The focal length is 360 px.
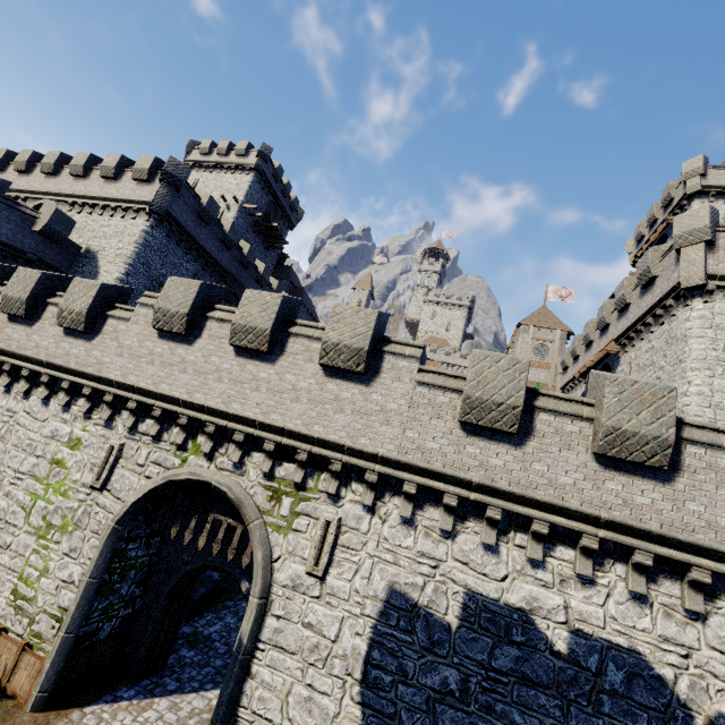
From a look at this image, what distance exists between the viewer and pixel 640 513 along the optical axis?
7715 millimetres

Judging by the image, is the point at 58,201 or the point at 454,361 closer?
the point at 58,201

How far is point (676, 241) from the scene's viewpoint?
687 inches

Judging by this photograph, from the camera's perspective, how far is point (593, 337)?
91.5 feet

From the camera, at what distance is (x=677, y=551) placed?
7.50m

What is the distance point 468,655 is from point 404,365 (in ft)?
22.0

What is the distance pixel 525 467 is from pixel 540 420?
1.19 m

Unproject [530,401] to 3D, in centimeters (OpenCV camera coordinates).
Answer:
(410, 95, 884)

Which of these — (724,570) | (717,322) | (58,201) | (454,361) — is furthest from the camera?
(454,361)

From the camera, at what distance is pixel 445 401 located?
9344 mm

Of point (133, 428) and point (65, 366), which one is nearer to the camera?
point (133, 428)

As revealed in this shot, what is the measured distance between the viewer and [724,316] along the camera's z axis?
52.4 feet

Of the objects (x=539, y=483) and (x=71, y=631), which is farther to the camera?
(x=71, y=631)

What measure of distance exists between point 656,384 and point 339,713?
33.2ft

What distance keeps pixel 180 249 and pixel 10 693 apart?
2421 centimetres

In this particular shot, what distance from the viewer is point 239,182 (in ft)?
134

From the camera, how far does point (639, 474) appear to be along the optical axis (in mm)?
7953

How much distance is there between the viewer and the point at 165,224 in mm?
24797

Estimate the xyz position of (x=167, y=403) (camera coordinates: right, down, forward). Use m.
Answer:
(-6.03, 1.28, 11.20)

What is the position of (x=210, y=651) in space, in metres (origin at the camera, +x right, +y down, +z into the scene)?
(-5.76, 10.95, 13.71)

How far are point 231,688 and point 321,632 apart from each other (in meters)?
2.35

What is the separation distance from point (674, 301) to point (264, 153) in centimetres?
4064

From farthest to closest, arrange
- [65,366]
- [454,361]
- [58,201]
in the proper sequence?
[454,361]
[58,201]
[65,366]
